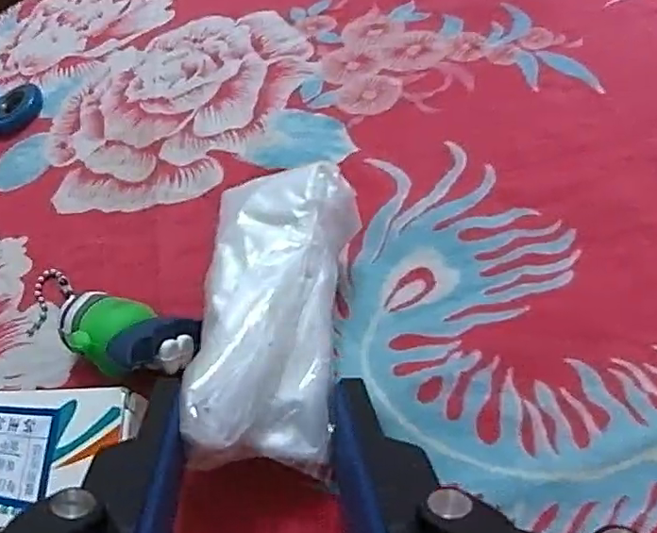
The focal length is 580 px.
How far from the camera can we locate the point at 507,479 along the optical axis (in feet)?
0.389

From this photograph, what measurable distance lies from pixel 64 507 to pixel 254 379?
0.049 m

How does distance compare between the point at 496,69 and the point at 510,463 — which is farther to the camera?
the point at 496,69

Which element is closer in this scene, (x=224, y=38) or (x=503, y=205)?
(x=503, y=205)

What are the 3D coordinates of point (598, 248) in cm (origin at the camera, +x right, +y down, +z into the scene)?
(7.1, -0.4, 14.1)

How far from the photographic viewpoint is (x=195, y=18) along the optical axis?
0.809 feet

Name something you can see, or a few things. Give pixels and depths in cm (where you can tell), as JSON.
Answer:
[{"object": "crumpled clear plastic bag", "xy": [278, 311]}, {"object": "white-blue carton", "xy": [4, 447], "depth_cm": 12.9}]

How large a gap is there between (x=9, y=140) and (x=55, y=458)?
0.175 meters

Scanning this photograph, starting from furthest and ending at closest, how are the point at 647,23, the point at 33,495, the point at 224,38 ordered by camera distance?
the point at 224,38 > the point at 647,23 > the point at 33,495

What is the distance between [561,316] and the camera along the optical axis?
135 millimetres

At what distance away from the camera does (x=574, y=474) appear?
115 millimetres

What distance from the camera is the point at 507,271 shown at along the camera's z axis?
0.145m

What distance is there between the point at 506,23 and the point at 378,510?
17.9 centimetres

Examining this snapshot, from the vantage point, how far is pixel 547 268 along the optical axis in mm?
142

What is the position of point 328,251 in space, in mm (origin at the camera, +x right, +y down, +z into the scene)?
(0, -3, 133)

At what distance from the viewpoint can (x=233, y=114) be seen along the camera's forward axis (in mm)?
201

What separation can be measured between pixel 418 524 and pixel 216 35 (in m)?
0.216

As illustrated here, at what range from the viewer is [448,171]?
16.6cm
